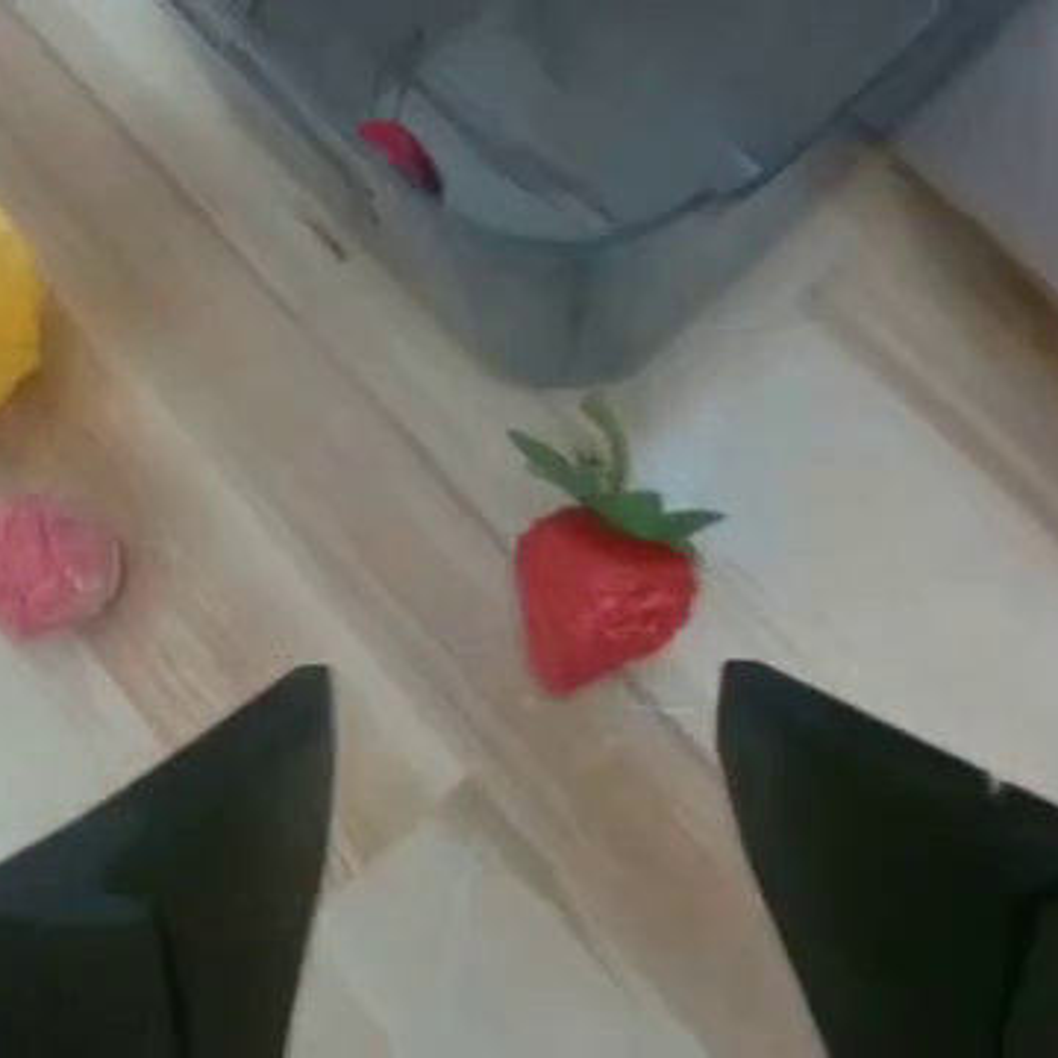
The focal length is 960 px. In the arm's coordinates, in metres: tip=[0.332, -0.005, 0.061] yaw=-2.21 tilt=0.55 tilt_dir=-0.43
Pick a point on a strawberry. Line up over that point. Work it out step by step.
Strawberry: at (609, 577)
Spot straight below the gripper: (545, 700)
Gap right in the image ~ 0.012 m
Gap up in the image ~ 0.022 m
Image right, in the arm's axes = (cos(yaw), sin(yaw)) = (cos(-2.21), sin(-2.21)) = (-0.597, -0.803)
Image up, in the arm's axes = (-sin(yaw), cos(yaw)) = (0.803, -0.597)
Move = gap right * image right + gap up * image up = 0.012 * (-0.597, -0.803) + 0.022 * (0.803, -0.597) = (0.011, -0.023) m
Goal = tip + move = (0.332, -0.005) + (0.011, -0.023) = (0.343, -0.028) m
Length of the move = sqrt(0.011**2 + (-0.023)**2) = 0.025 m
Lined up before moving (within 0.02 m)? 0.025 >= 0.02, so no
